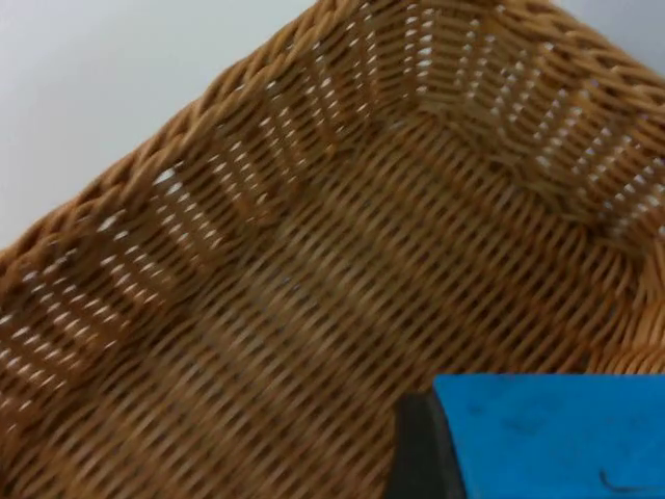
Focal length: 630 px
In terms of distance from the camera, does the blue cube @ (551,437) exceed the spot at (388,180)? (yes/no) No
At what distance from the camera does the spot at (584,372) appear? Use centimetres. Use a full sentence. The distance between the lens and the spot at (584,372) is 24.5 centimetres.
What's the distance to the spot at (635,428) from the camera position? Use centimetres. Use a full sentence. The estimated depth of the spot at (635,428) from the camera is 10.5 centimetres.
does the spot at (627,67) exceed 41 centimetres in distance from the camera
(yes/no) No
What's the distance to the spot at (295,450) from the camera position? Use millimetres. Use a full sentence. Seen from the camera, the spot at (295,450) lies at a depth of 233 millimetres.
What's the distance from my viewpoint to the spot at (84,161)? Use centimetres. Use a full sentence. The spot at (84,161) appears at a camera distance of 29.3 centimetres.
